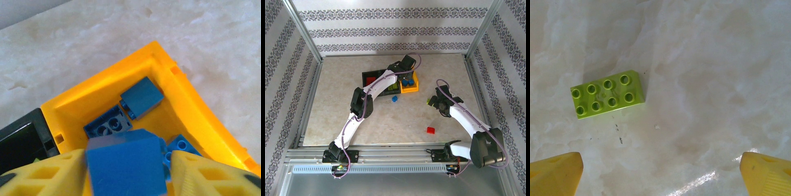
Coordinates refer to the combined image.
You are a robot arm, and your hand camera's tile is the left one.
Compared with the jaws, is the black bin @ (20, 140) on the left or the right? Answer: For the black bin @ (20, 140), it's left.
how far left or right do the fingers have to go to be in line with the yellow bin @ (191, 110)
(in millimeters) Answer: 54 mm right or so.
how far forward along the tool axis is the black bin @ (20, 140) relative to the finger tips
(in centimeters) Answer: Something like 4.9 cm.
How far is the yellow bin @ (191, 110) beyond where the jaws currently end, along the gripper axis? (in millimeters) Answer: 51 mm from the fingertips.
